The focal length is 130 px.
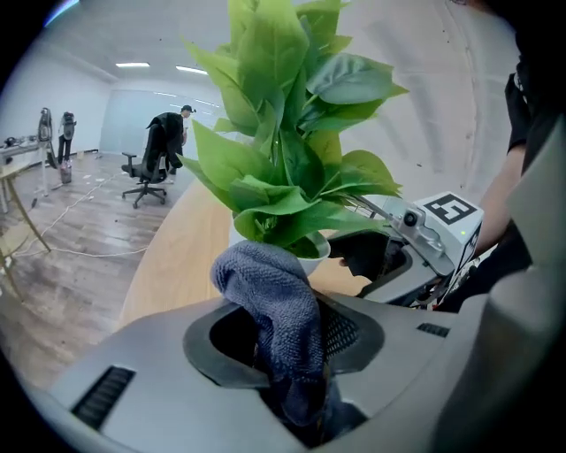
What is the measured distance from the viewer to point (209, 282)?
159 millimetres

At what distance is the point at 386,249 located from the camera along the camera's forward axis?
0.149 metres

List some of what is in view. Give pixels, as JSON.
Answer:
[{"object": "dark blue-grey cloth", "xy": [274, 301]}, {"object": "office chair", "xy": [146, 168]}, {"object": "white pot", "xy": [312, 263]}]

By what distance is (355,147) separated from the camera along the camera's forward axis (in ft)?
15.086

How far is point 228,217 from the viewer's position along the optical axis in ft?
1.111
